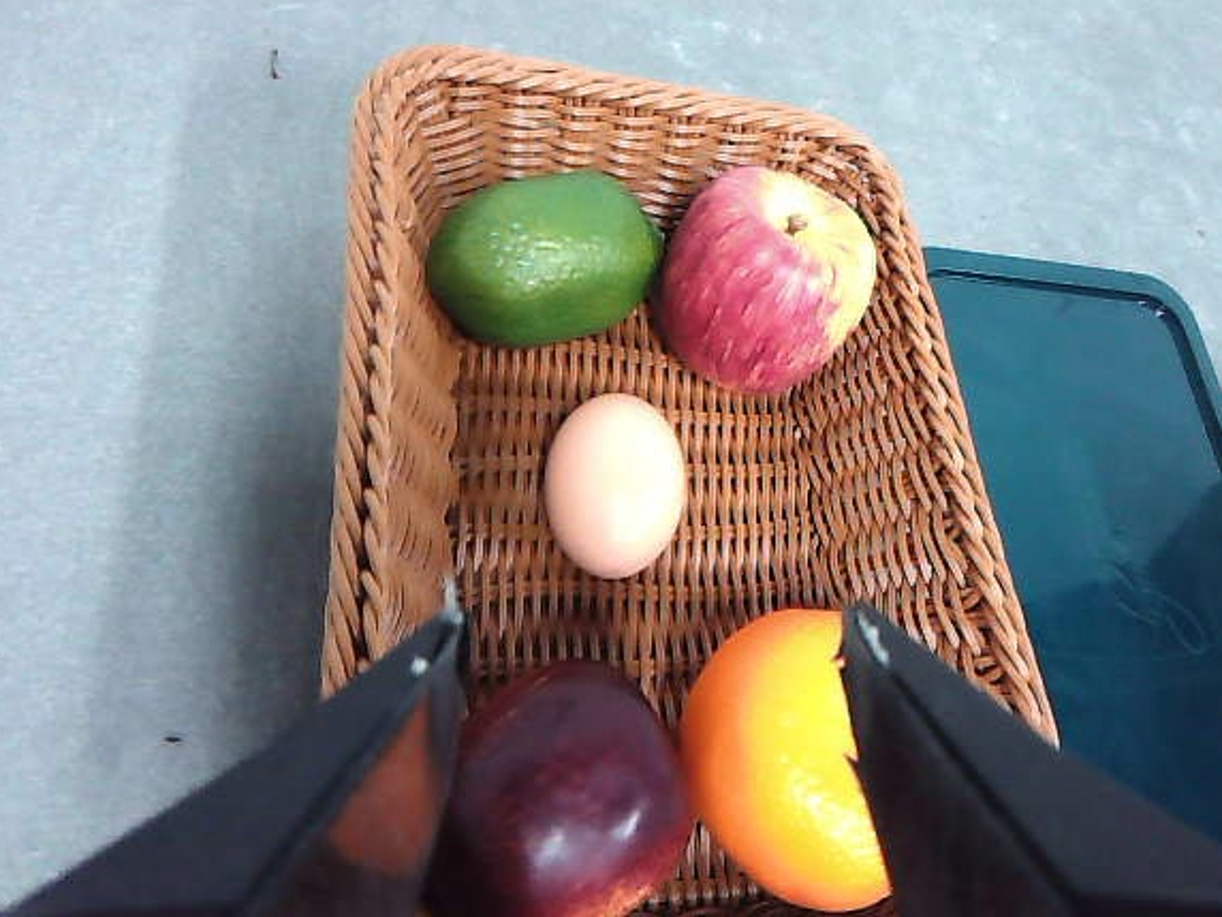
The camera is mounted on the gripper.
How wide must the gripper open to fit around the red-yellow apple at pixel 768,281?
0.066 m.

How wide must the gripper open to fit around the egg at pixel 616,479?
0.043 m.

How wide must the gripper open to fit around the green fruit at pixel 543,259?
0.053 m.

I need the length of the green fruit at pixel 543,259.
0.077 m.

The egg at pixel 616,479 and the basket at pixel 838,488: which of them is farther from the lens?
The basket.

